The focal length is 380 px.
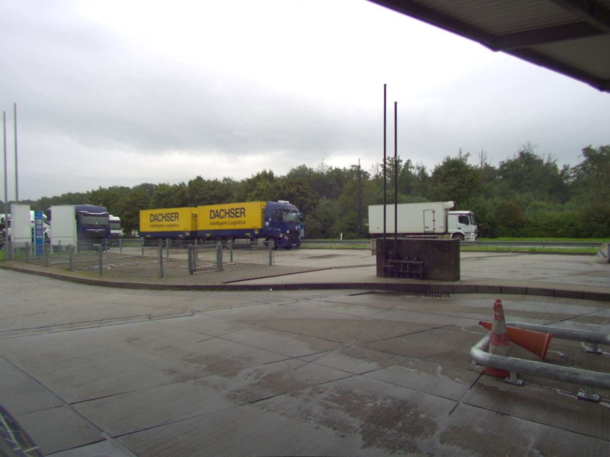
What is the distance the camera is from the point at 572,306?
7046mm

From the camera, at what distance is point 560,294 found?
8145 millimetres

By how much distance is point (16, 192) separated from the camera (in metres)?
25.0

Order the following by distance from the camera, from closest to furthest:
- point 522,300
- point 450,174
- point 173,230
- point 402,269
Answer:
point 522,300, point 402,269, point 173,230, point 450,174

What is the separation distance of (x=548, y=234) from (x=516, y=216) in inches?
134

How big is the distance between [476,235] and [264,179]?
3170 centimetres

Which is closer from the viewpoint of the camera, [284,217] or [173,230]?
[284,217]

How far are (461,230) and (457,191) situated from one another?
892 centimetres

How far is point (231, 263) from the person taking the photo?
15.9 meters

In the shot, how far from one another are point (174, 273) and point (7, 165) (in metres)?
22.9

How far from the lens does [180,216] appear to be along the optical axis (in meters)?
36.9

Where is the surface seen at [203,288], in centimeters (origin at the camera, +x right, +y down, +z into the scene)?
(-260, 148, 965)

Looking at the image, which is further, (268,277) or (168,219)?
(168,219)

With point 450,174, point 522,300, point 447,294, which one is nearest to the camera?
point 522,300

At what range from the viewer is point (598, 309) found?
22.4 feet

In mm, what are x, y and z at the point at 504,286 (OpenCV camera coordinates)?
(4529, 1283, 8670)

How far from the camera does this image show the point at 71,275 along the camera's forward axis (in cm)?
1271

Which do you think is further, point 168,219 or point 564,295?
point 168,219

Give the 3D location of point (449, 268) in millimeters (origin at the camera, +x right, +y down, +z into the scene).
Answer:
(3623, 971, 9585)

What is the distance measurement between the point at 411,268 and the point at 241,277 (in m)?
4.86

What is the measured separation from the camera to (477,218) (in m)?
40.2

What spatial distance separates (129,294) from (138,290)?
73cm

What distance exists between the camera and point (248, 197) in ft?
176
